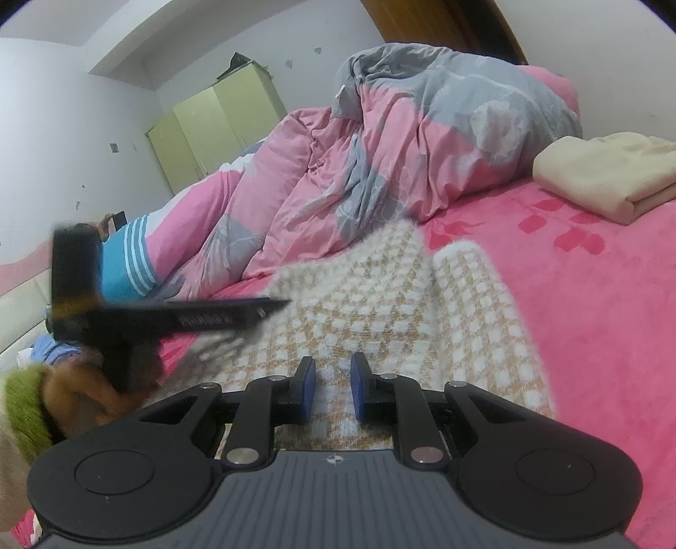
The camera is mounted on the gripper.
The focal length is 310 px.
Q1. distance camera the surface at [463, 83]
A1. 51.1 centimeters.

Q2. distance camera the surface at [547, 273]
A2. 23.2 centimeters.

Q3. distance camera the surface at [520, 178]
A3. 48.5 centimeters.

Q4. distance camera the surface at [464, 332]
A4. 14.4 centimeters.

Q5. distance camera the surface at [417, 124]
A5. 52.9 centimeters.

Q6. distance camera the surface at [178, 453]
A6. 5.4 centimeters.

